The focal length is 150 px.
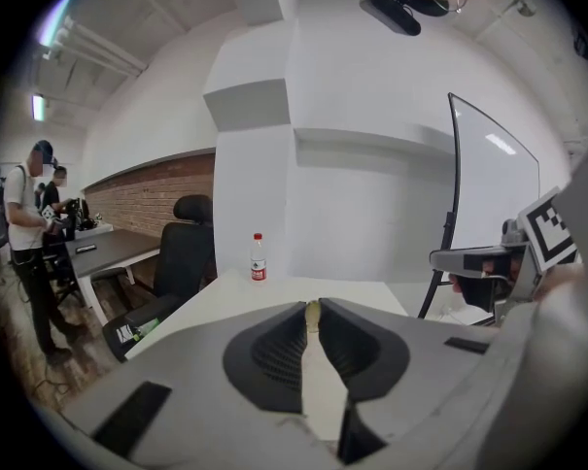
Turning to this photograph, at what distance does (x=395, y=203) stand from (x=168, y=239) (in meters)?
1.389

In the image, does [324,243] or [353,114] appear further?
[324,243]

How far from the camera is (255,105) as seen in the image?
0.467 m

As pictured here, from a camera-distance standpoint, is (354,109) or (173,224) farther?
(173,224)

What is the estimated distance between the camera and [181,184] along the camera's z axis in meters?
0.898

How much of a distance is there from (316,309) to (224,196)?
67.6cm

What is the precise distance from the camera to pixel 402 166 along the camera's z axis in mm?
634

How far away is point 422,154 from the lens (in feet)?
1.891

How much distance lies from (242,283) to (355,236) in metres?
0.604

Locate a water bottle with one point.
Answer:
(258, 258)

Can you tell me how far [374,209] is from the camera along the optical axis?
708mm

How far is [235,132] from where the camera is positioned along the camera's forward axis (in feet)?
1.866

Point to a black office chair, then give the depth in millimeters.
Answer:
(183,247), 781 millimeters

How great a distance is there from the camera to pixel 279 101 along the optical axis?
44.8 centimetres

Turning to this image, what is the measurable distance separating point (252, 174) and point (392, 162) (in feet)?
2.364

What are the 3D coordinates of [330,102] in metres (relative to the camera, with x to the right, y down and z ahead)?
(0.157, -0.593, 0.501)

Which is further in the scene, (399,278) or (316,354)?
(399,278)

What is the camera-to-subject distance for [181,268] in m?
0.729

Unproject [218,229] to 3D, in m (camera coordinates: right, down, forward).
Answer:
(-0.370, -0.025, 0.676)
